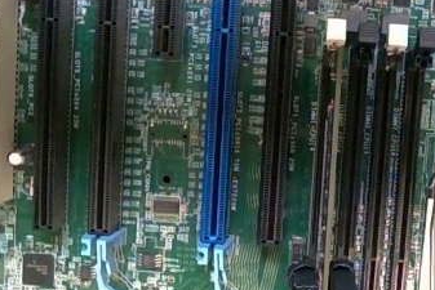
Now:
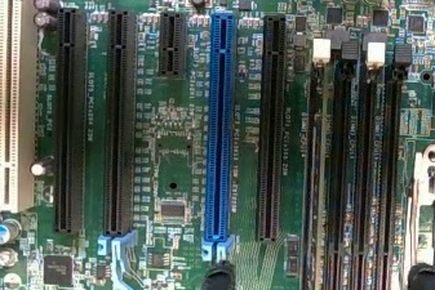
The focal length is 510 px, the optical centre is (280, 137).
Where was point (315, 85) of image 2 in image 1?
[328, 71]
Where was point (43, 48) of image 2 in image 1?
[24, 23]
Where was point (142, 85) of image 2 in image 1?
[134, 67]
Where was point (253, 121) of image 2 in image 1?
[257, 110]
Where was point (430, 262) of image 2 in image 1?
out of view
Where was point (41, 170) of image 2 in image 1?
[20, 159]
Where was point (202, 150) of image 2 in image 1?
[199, 140]
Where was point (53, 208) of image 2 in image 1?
[33, 201]
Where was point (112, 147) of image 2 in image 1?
[99, 135]
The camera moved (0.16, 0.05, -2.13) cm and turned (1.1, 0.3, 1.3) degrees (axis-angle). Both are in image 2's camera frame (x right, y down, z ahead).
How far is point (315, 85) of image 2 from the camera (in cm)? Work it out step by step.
Same point in image 1: (328, 71)
Lens distortion: small
With the camera's turn undone = (328, 71) rotated by (-1.1, -0.3, -1.3) degrees = (324, 80)
Disparity in x = 324 - 315 = 9 px, too small to triangulate
Depth ≈ 20.4 cm
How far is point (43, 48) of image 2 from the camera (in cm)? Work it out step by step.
Same point in image 1: (24, 23)
Lens distortion: small
With the camera's turn undone = (24, 23) rotated by (-1.1, -0.3, -1.3) degrees = (19, 39)
Disparity in x = 19 - 43 = -24 px
Pixels from centre = 19 - 280 = -261 px
Depth = (focal length × move right - pixels from centre × move ahead) / disparity = (510 × 0.16 - (-261) × (-2.13)) / (-24) = (81.6 - 555.93) / (-24) = -474.33 / (-24) = 19.8 cm
